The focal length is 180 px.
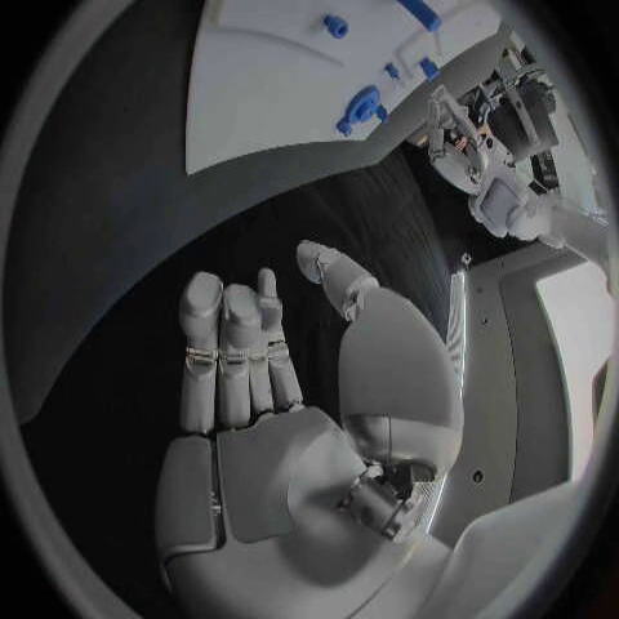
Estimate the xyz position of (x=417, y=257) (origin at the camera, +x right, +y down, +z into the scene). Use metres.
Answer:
(1.168, -0.429, 1.556)

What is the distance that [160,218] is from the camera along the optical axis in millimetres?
145

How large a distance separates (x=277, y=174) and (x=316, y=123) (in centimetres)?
10.1

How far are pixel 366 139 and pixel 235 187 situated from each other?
13.93 inches

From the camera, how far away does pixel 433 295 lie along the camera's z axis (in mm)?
1809

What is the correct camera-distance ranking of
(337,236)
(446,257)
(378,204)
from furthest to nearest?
(446,257), (378,204), (337,236)

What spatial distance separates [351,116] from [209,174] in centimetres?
20.6

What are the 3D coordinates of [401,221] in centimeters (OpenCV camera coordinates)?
(91.3, -66.0, 141.0)

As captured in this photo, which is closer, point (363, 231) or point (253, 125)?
point (253, 125)

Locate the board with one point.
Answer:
[284, 66]

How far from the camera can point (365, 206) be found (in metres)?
1.103

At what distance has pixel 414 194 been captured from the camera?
169.6 cm

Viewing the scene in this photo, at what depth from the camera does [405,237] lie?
4.680 ft

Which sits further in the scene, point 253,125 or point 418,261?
point 418,261

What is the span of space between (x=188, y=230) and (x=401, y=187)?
1.975 metres

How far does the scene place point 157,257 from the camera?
0.617 ft

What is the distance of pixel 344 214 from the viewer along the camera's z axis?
976mm

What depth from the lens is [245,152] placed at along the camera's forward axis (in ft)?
0.521
